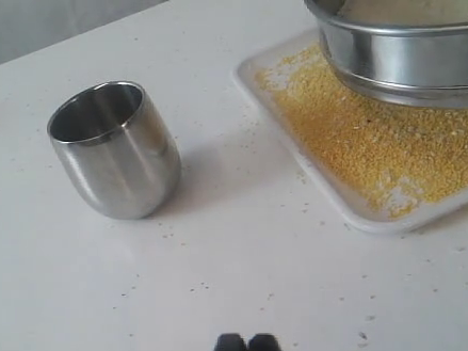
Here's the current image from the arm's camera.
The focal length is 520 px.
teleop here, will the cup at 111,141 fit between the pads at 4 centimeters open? No
